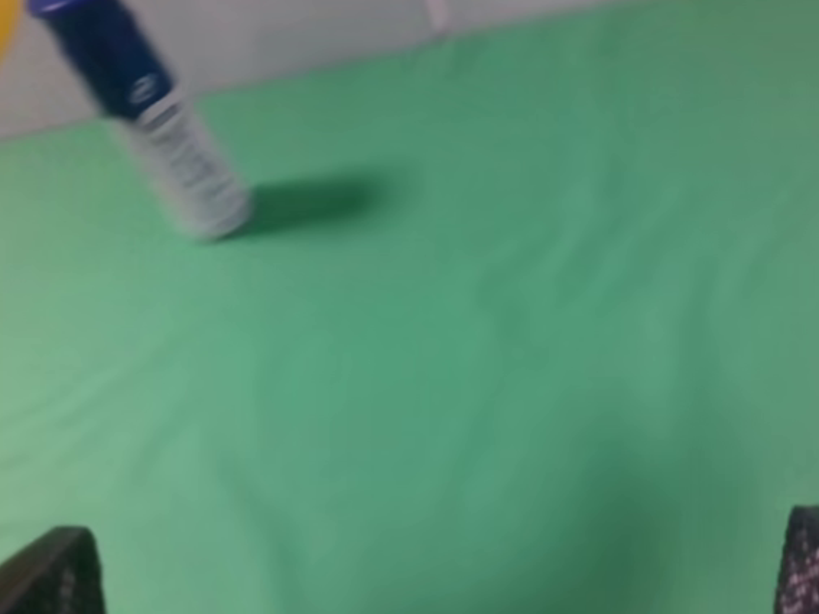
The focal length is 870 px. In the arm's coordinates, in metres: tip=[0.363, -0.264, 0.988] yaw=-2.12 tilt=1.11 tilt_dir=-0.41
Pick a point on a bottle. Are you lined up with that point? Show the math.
Bottle: at (155, 124)
Going straight down, the gripper lands: below the picture
Error right in the picture: about -0.189 m
Error up in the picture: about 0.360 m
Picture right, in the arm's axes = (cos(yaw), sin(yaw)) = (cos(-2.12), sin(-2.12)) = (-0.522, -0.853)
Picture up, in the arm's axes = (-sin(yaw), cos(yaw)) = (0.853, -0.522)
Move = error right * picture right + error up * picture up = -0.189 * (-0.522, -0.853) + 0.360 * (0.853, -0.522) = (0.406, -0.027) m
Goal = tip + move = (0.363, -0.264) + (0.406, -0.027) = (0.769, -0.291) m
Length of the move = sqrt(0.406^2 + (-0.027)^2) = 0.407 m
Lined up (within 0.02 m)? 0.407 >= 0.02, so no
